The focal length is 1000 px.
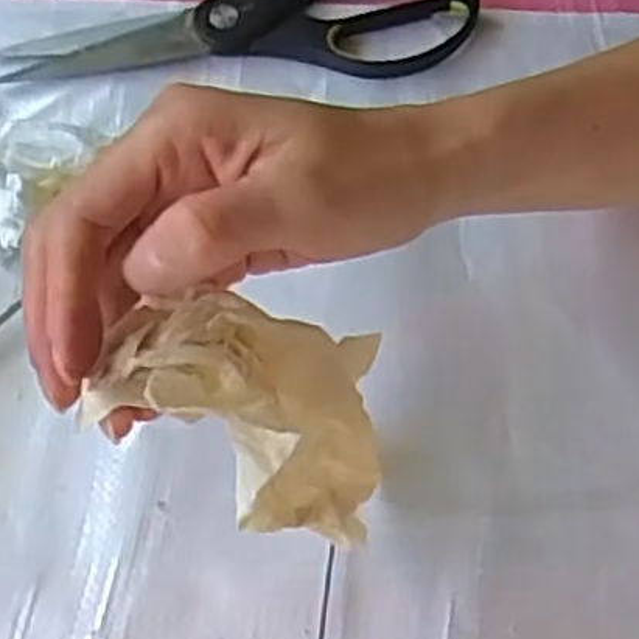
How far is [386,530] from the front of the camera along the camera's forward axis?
374mm

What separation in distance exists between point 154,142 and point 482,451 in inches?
7.25

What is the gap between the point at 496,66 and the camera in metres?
0.485

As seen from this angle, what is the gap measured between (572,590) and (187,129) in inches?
8.53

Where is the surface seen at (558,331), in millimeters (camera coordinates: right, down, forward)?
(102, 5, 420)

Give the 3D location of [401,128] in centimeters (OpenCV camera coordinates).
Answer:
(2.6, -5.9, 30.9)

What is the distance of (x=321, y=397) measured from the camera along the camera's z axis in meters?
0.344

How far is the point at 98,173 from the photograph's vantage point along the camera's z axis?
282 mm

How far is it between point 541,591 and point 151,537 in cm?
14.6

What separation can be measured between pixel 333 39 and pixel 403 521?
23.4 centimetres

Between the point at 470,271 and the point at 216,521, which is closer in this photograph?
the point at 216,521

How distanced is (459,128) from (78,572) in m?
0.210

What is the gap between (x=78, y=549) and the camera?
14.93 inches

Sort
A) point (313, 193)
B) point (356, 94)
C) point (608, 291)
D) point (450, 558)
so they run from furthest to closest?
point (356, 94) → point (608, 291) → point (450, 558) → point (313, 193)

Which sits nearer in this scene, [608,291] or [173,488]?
[173,488]

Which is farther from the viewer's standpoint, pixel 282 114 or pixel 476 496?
pixel 476 496

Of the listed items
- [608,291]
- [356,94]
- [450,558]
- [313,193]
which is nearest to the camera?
[313,193]

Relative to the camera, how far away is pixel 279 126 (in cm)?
28.9

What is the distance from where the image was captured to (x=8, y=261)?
43.3cm

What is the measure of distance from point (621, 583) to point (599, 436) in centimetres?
6.0

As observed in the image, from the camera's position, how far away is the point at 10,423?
40.2 centimetres

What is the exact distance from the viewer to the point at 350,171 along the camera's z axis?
285mm

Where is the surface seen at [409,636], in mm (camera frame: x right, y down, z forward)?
(32, 113, 356)
